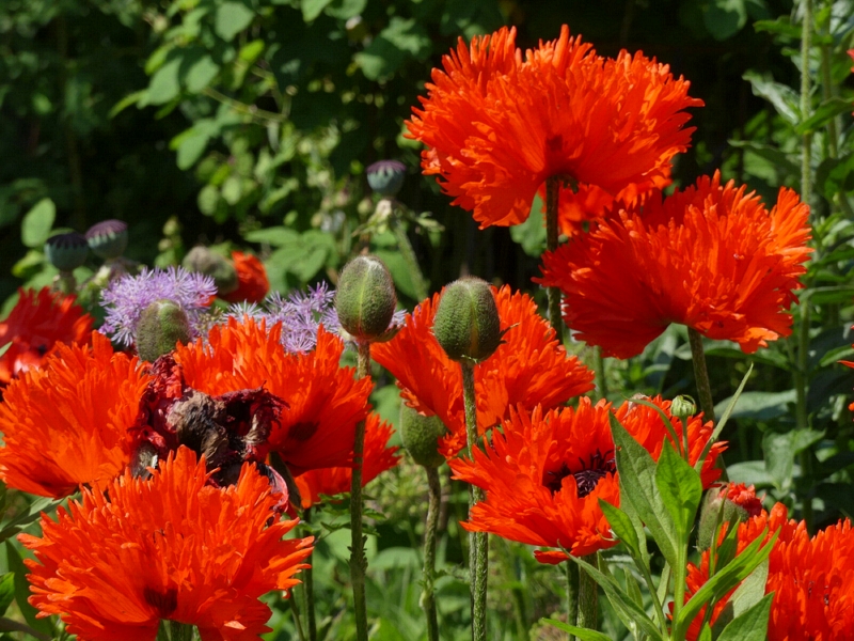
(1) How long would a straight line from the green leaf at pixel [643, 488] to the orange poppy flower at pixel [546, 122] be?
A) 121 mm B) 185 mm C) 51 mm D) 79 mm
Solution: B
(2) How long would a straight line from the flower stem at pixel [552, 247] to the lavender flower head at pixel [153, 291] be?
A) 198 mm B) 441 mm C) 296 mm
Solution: A
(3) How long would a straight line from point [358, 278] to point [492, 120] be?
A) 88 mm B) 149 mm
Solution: A
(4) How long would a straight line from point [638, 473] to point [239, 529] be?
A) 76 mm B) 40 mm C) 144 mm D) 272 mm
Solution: C
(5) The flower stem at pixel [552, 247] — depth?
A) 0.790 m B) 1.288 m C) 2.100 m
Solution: A
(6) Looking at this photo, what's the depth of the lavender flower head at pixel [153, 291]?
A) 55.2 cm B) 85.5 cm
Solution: B
